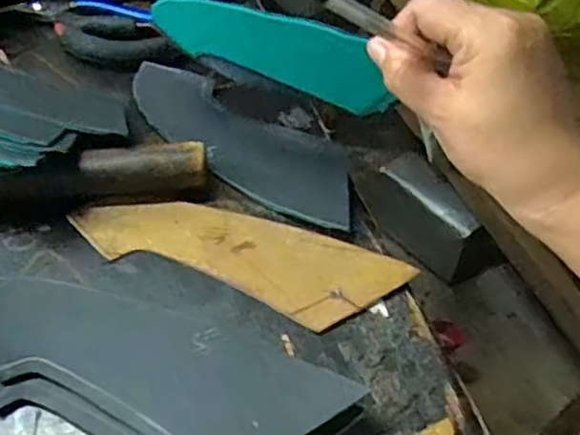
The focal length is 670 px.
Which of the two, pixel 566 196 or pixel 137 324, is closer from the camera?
pixel 566 196

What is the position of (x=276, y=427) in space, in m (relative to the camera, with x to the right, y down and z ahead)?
(-0.006, 0.093, 0.293)

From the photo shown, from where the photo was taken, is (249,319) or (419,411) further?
(249,319)

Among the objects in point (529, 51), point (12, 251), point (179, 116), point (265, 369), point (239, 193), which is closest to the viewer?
point (529, 51)

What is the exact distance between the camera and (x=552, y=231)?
29.9 cm

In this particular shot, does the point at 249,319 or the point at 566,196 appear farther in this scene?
the point at 249,319

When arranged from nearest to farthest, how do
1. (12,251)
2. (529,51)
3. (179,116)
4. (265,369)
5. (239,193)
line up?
(529,51) < (265,369) < (12,251) < (239,193) < (179,116)

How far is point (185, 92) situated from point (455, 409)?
27.5 cm

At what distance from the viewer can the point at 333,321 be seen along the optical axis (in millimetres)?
341

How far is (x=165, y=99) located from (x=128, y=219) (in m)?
0.11

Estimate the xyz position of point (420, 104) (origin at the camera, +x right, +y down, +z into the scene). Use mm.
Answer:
(61, -53, 311)

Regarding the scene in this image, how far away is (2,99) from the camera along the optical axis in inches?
15.78

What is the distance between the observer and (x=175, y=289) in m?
0.35

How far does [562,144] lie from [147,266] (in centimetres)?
21.6

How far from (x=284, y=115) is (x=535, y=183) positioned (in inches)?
8.07

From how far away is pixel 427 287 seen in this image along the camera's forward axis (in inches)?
51.13

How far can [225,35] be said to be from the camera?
0.39 meters

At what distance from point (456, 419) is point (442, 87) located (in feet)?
0.50

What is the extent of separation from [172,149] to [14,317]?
0.419ft

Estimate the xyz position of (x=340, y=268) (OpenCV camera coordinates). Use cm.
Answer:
(2.7, 2.8, 36.2)

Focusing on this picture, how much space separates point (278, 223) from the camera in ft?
1.26

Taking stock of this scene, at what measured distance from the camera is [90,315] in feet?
1.10

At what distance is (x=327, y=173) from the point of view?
0.41 m
